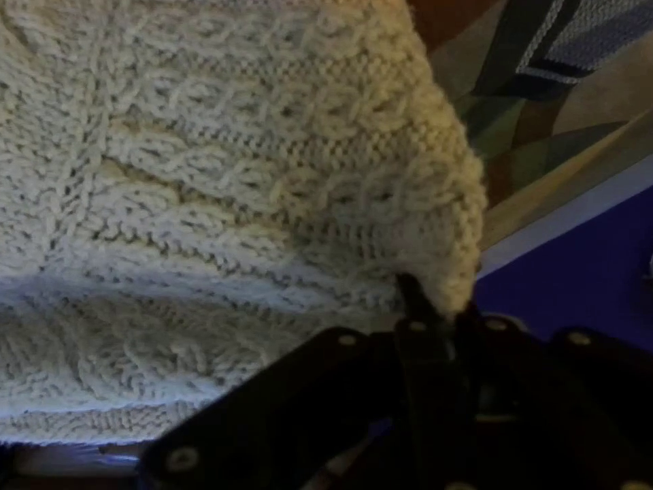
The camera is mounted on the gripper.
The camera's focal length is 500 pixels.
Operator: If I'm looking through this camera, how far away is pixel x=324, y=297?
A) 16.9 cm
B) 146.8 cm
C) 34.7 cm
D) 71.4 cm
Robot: A
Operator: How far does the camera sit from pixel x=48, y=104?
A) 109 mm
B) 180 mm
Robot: B
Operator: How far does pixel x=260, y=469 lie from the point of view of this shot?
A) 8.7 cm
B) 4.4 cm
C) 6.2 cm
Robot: A
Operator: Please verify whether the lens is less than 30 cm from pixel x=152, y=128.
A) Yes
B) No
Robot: A
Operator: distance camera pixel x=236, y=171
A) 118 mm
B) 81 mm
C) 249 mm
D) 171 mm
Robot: D
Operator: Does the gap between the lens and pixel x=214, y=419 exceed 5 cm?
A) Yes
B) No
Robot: A
